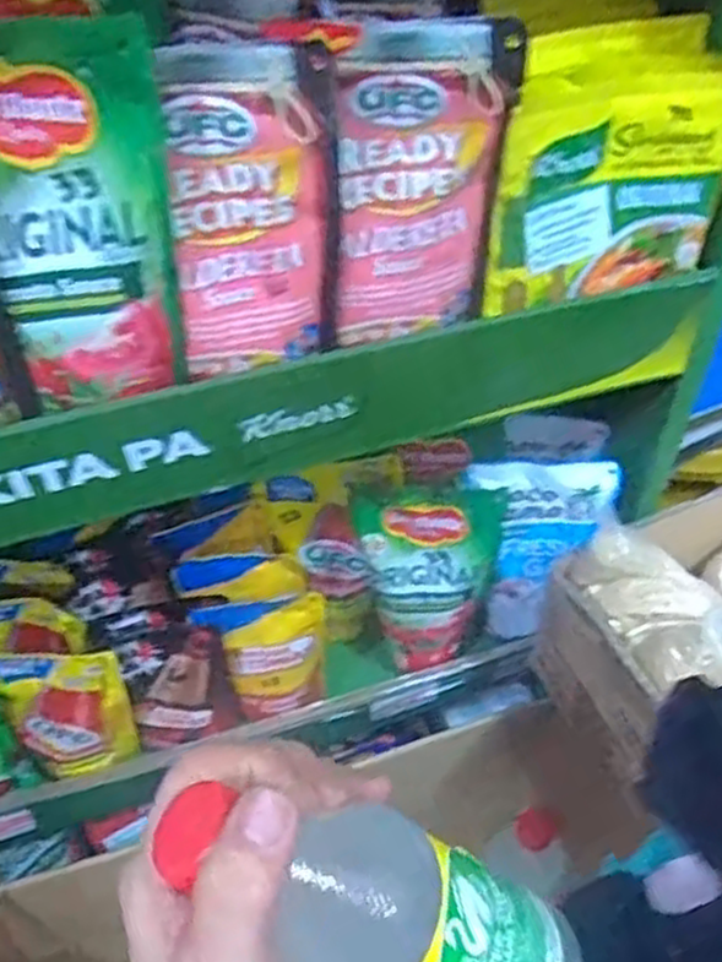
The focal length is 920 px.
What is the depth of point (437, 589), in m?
0.580
